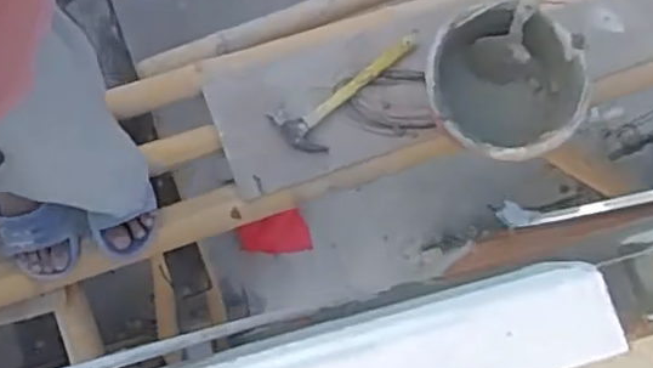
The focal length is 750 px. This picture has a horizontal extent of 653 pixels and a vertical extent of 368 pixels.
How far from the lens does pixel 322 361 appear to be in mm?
781

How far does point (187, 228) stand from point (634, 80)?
2.613 feet

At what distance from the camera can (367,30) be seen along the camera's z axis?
132.9 cm

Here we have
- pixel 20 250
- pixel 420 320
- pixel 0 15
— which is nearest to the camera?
pixel 0 15

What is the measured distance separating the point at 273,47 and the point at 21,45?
0.838 m

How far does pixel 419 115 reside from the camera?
4.211ft

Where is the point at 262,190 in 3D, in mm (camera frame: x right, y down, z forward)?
(-108, 9, 1239)

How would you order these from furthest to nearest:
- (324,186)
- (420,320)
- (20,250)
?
(324,186) > (20,250) > (420,320)

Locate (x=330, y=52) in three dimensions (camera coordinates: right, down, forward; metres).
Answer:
(0.004, -0.230, 1.312)

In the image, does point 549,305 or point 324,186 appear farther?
point 324,186

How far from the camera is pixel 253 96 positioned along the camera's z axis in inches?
50.48

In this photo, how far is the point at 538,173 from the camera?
288.5 centimetres

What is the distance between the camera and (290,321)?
3.015 ft

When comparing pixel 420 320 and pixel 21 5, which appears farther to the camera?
pixel 420 320

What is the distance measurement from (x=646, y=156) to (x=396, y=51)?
1792 millimetres

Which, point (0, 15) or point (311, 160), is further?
point (311, 160)

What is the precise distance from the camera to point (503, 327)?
31.73 inches

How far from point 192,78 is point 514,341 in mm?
715

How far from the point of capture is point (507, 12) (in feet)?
3.831

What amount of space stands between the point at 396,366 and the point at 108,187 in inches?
13.62

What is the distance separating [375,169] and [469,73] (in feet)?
0.714

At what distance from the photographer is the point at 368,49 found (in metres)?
1.308

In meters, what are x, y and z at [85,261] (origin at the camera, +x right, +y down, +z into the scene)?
(-0.390, 0.126, 1.181)
